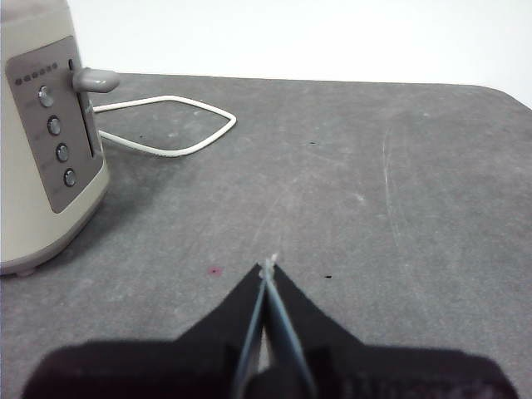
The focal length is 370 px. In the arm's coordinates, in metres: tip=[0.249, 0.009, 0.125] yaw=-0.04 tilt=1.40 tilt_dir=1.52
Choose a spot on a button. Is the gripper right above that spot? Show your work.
Button: at (46, 96)
Where the gripper would land: below the image
Gap right in the image ≈ -0.149 m
Gap up in the image ≈ 0.146 m
Image right, in the arm's axes = (cos(yaw), sin(yaw)) = (cos(-0.04), sin(-0.04)) = (0.999, -0.040)
Image up, in the arm's axes = (-sin(yaw), cos(yaw)) = (0.040, 0.999)
Move = gap right × image right + gap up × image up = -0.149 × (0.999, -0.040) + 0.146 × (0.040, 0.999) = (-0.143, 0.152) m
Target = tip + move = (0.249, 0.009) + (-0.143, 0.152) = (0.106, 0.161) m
Length of the move = √((-0.143)² + 0.152²) = 0.209 m
Lined up (within 0.02 m)? 0.209 ≥ 0.02, so no
